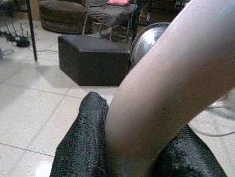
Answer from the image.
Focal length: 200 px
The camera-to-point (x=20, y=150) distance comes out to 93.9 centimetres.
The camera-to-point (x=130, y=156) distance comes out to 6.5 centimetres.
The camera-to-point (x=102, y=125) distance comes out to 7.2 centimetres.
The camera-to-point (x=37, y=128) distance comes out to 106.5 centimetres.
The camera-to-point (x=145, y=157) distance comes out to 6.5 centimetres.
